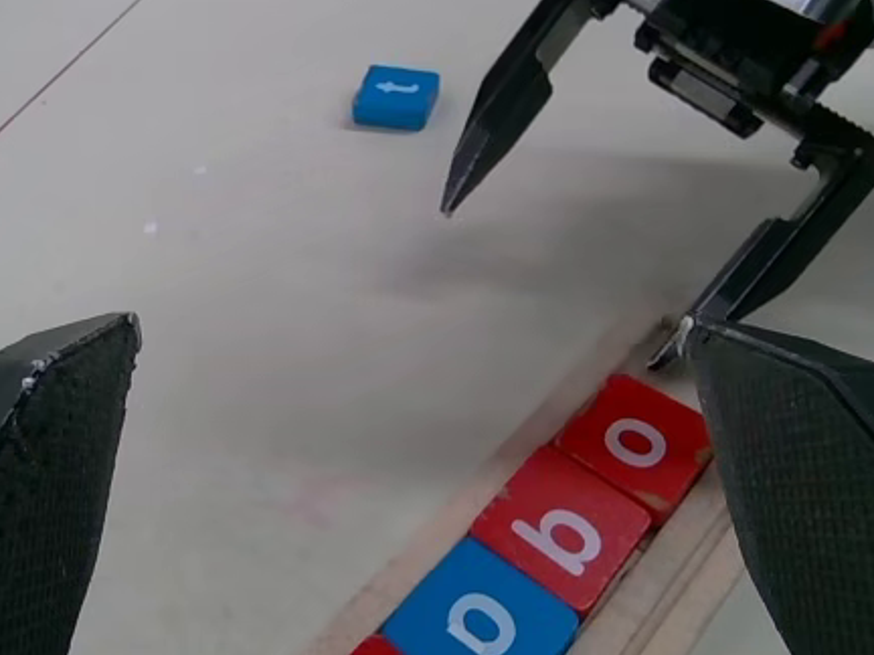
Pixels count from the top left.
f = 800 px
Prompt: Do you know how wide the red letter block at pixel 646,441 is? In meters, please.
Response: Best guess: 0.031 meters.

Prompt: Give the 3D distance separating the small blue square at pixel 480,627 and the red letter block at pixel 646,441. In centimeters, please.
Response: About 6.7 centimeters apart.

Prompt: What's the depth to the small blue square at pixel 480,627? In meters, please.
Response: 0.171 meters from the camera.

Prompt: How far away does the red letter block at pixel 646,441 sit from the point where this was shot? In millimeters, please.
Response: Estimated at 203 millimeters.

